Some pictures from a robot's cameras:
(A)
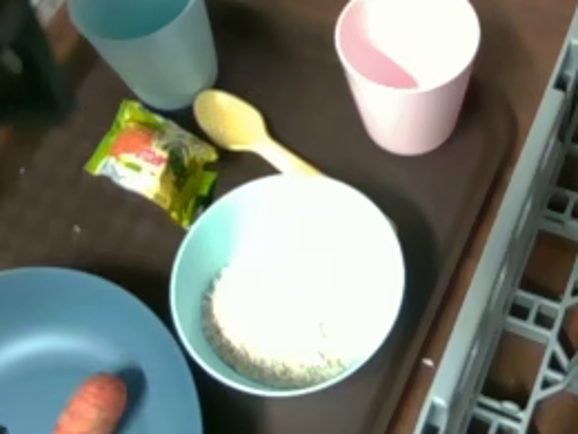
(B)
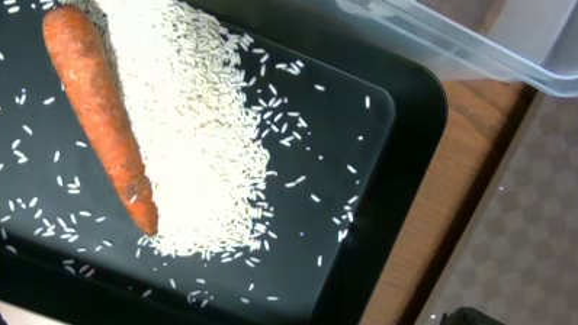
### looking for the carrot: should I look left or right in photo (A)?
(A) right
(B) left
B

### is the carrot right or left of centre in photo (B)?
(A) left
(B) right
A

